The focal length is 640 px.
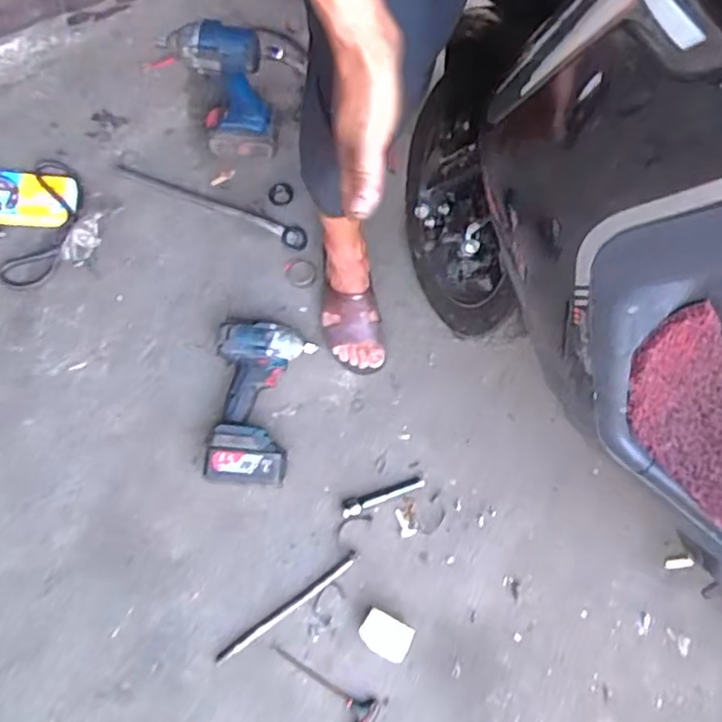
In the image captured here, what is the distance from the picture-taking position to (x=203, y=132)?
3.529 ft

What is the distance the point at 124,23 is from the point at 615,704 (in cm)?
129.2

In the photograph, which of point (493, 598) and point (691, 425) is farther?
point (493, 598)

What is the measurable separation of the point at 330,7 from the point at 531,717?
35.02 inches

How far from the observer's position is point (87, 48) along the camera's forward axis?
1.071 m

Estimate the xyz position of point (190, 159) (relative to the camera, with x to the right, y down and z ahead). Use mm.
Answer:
(-287, -338, 1073)

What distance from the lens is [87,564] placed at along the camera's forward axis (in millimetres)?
924

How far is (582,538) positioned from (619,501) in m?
0.079

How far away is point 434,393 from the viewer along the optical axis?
987 millimetres

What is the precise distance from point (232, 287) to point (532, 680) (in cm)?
72.9

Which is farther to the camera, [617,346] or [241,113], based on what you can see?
[241,113]

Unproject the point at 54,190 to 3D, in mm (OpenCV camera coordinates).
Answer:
(-491, -272, 1022)

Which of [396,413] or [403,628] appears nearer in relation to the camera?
[403,628]

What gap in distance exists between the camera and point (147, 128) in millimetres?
1077

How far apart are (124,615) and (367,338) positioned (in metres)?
0.531

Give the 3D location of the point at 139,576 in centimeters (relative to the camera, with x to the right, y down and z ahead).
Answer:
(-31.9, 31.1, 91.9)

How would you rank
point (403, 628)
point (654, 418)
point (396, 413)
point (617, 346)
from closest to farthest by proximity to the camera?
point (617, 346) < point (654, 418) < point (403, 628) < point (396, 413)

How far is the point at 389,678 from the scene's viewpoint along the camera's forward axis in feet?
2.903

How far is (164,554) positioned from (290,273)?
0.465 m

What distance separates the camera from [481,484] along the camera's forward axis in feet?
3.129

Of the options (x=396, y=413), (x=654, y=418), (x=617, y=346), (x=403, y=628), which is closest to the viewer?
(x=617, y=346)

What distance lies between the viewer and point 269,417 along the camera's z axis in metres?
0.960

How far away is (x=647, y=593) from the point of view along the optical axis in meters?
0.919
